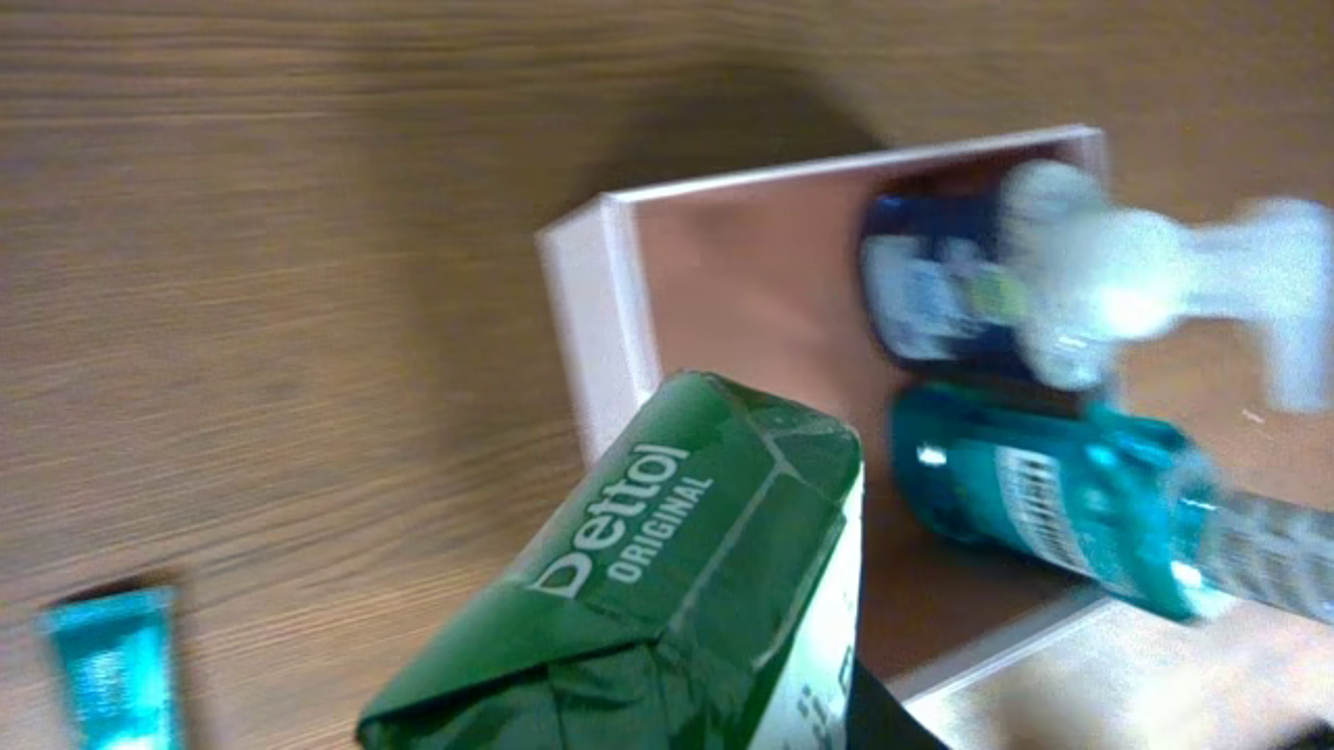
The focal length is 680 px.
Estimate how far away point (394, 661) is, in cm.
26.5
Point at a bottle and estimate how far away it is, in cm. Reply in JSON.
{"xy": [1091, 490], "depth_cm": 24.0}
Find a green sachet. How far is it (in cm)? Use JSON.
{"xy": [659, 632], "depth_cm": 6.4}
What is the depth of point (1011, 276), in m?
0.239
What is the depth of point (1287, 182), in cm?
43.8
